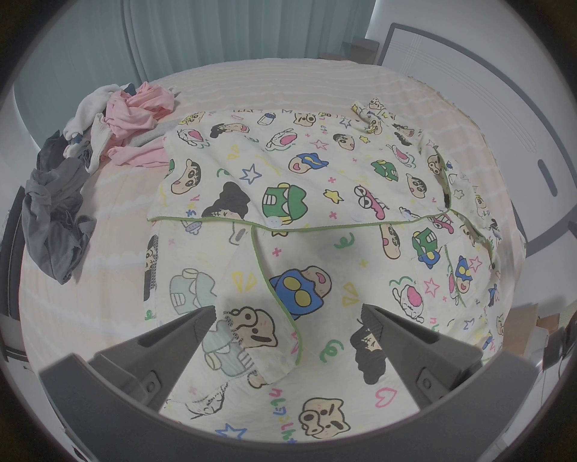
[request] Let me know whether pixel <157, 260> is farther from the camera than 3.2 inches. Write 1 for yes and 0 for no.
[reply] 1
[request] Compute the depth of pixel <377, 294> in camera coordinates. In inches, please. No need to be exact.
[reply] It's about 5 inches away.
[request] pixel <372, 106> further than 20 inches from cam
Write 1 for yes and 0 for no.
[reply] 0
